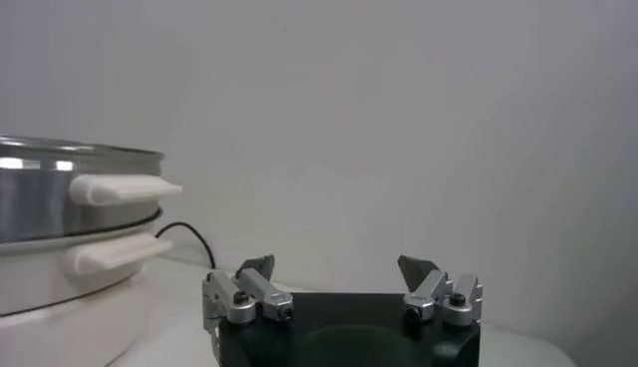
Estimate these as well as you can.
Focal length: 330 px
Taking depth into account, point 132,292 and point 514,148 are 54.9 cm apart.
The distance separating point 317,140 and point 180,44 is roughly 34.0 cm.
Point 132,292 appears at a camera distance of 34.4 cm.
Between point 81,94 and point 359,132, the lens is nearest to point 359,132.
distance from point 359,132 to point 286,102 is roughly 14.5 cm
